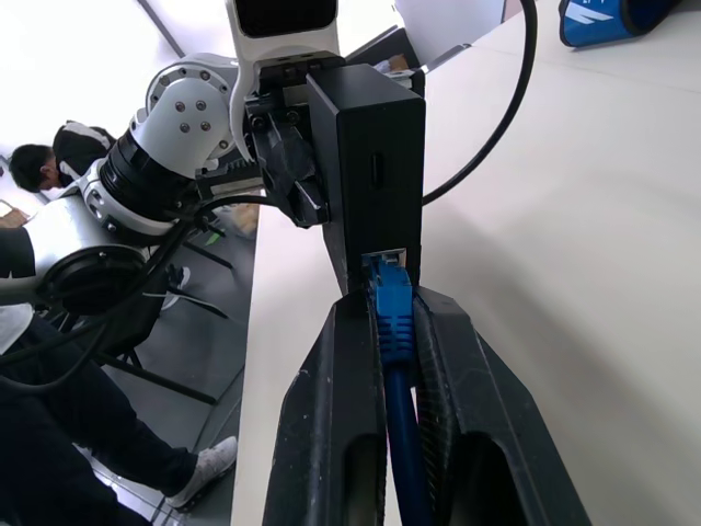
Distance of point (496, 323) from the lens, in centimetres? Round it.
24
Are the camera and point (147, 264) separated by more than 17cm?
yes
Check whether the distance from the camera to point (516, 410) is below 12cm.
yes
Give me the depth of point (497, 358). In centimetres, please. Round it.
7
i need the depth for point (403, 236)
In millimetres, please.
102
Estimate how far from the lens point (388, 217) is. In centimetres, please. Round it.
10
